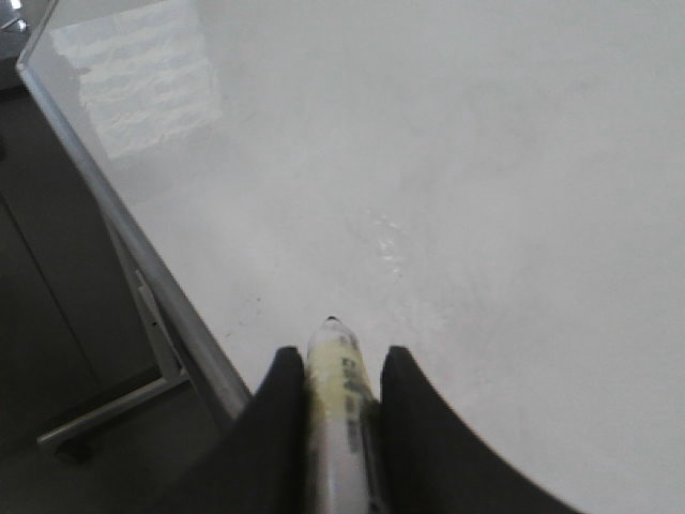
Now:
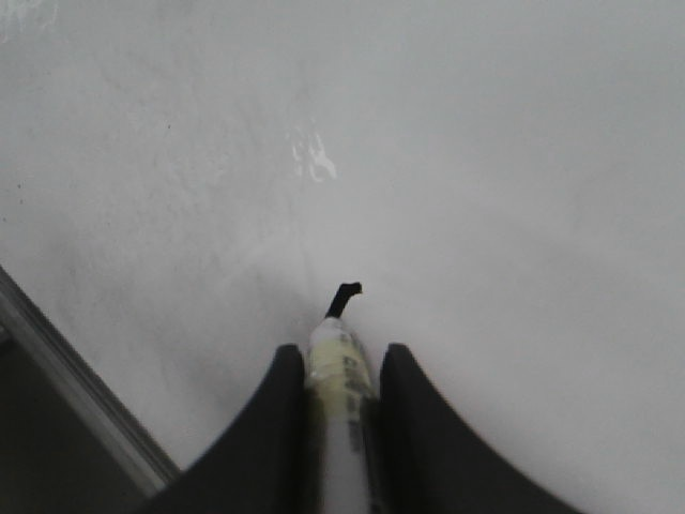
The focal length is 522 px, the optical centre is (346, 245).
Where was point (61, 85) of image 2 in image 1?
[309, 229]
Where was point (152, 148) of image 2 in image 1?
[381, 290]
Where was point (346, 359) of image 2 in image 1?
moved
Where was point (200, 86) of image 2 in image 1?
[430, 248]
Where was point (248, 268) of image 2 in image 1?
[457, 407]
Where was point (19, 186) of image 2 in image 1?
[259, 302]
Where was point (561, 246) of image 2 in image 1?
out of view
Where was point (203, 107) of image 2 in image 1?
[431, 266]
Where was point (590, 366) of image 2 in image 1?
out of view
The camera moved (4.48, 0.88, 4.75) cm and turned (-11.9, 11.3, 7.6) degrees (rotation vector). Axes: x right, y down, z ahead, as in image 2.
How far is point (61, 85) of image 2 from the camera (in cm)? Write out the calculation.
In image 1: (309, 229)
Lens distortion: small
Corrected for the turn = (309, 229) rotated by (11.9, -11.3, -7.6) degrees = (191, 128)
Parallax in x = 191 - 61 = 130 px
Pixels from centre = 191 - 346 = -155 px
Depth = (focal length * move right - pixels from centre * move ahead) / parallax = (522 * 4.48 - (-155) * 4.75) / 130 = (2338.56 - (-736.25)) / 130 = 3074.81 / 130 = 23.7 cm
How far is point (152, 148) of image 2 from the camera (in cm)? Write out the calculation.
In image 1: (381, 290)
Lens distortion: small
Corrected for the turn = (381, 290) rotated by (11.9, -11.3, -7.6) degrees = (276, 183)
Parallax in x = 276 - 152 = 124 px
Pixels from centre = 276 - 346 = -70 px
Depth = (focal length * move right - pixels from centre * move ahead) / parallax = (522 * 4.48 - (-70) * 4.75) / 124 = (2338.56 - (-332.5)) / 124 = 2671.06 / 124 = 21.5 cm
